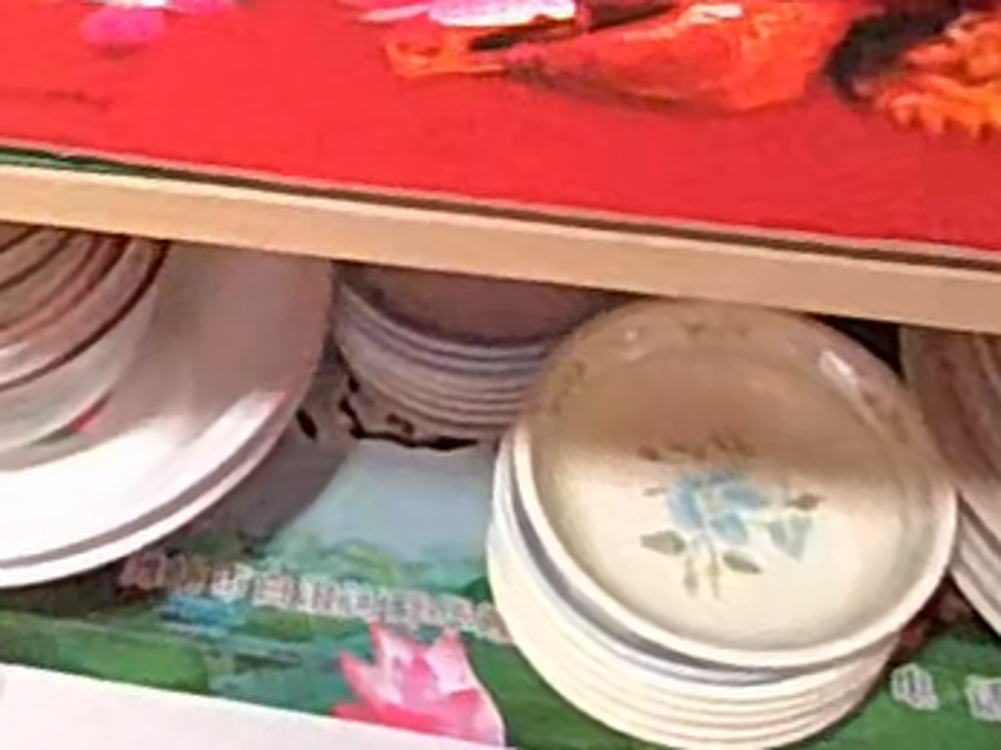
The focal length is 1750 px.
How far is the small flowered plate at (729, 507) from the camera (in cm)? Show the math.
Edges: (512, 488), (954, 488)
Actual size: about 13.4 cm
Apparent size = 954 - 512 = 442 px
Depth = focal length * actual size / apparent size = 1750 * 13.4 / 442 = 53.1 cm
